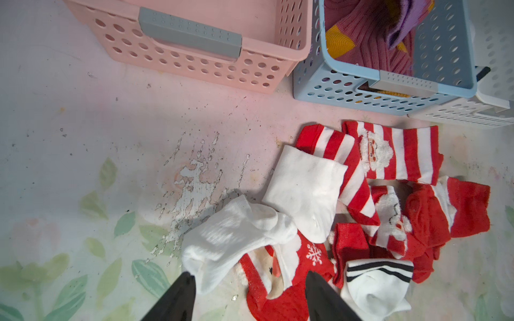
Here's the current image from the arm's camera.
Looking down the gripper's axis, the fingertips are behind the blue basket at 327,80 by 6.4 in.
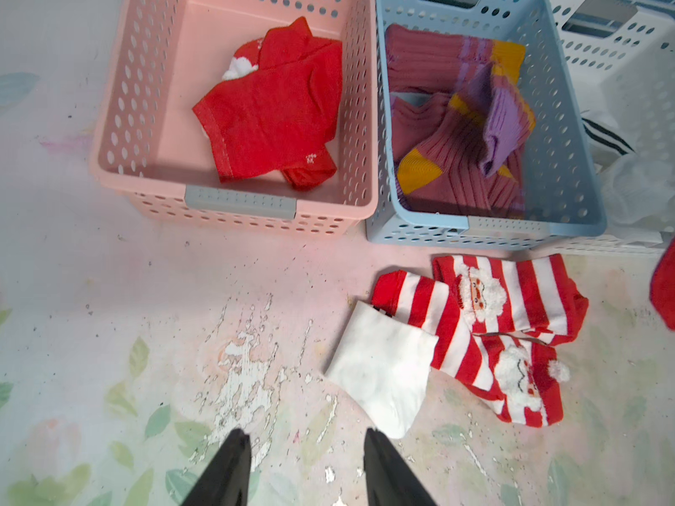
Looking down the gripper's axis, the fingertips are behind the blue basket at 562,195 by 9.0 in.
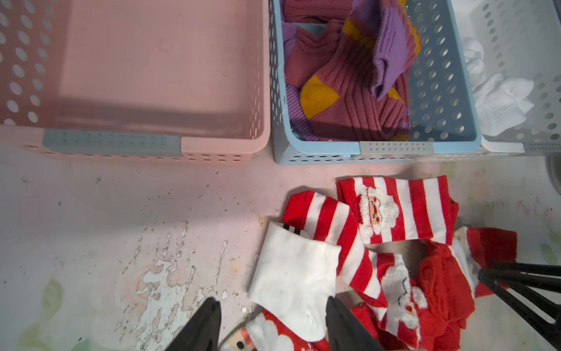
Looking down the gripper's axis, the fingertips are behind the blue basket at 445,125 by 6.8 in.
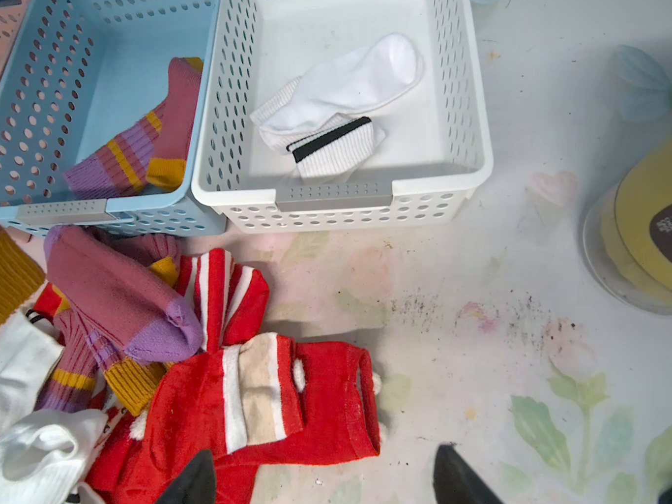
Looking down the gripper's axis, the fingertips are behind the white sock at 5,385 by 5.8 in.
